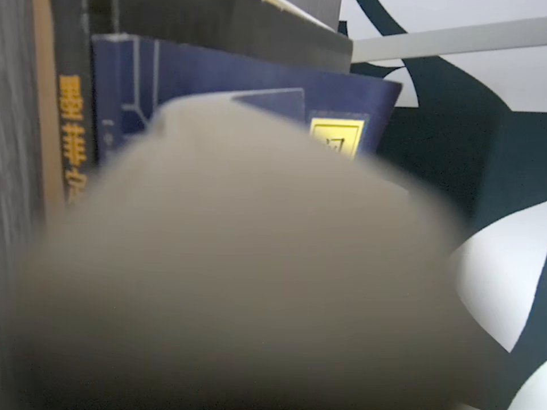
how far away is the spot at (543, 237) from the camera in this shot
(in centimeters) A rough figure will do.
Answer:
Roughly 33 centimeters
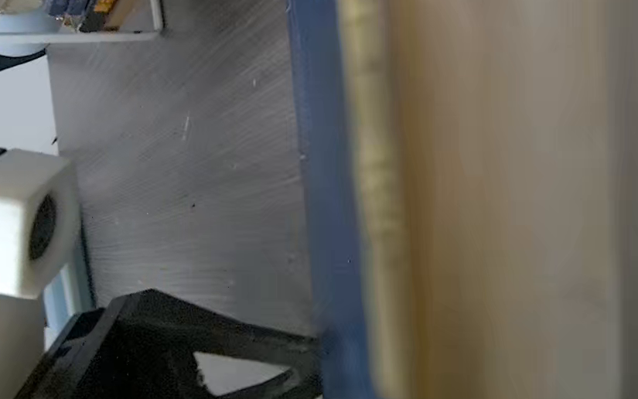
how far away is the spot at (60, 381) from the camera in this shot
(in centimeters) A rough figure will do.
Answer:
Roughly 16 centimeters
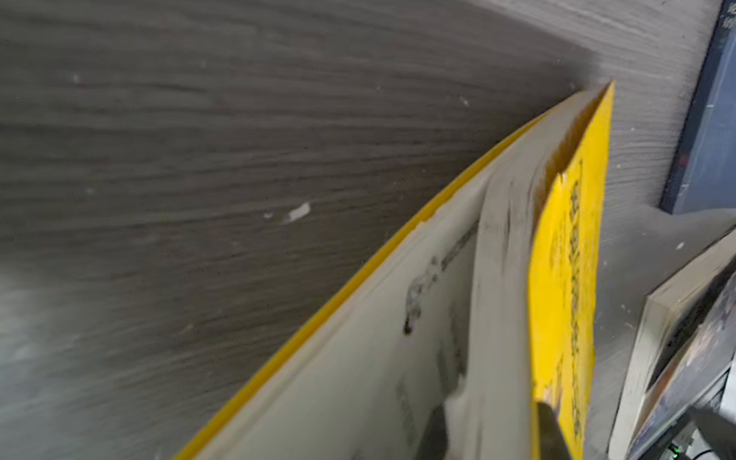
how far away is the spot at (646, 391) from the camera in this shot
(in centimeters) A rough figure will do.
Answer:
Roughly 36 centimeters
